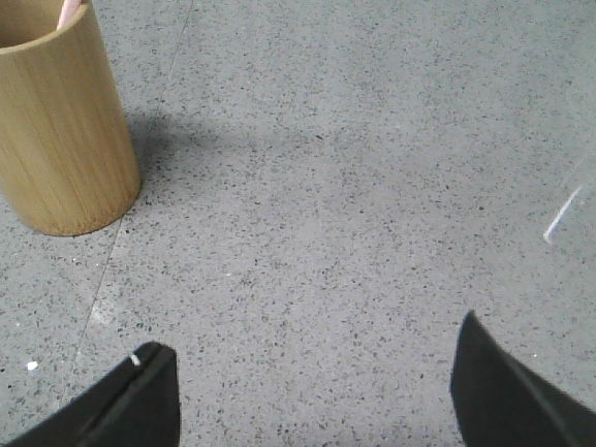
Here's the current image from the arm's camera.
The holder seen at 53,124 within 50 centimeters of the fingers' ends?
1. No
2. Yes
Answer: 2
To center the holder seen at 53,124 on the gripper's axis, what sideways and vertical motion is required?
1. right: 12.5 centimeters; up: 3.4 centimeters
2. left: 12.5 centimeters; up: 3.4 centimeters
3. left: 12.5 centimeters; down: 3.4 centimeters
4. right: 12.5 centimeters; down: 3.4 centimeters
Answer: 2
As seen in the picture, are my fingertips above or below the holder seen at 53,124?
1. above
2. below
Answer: 2
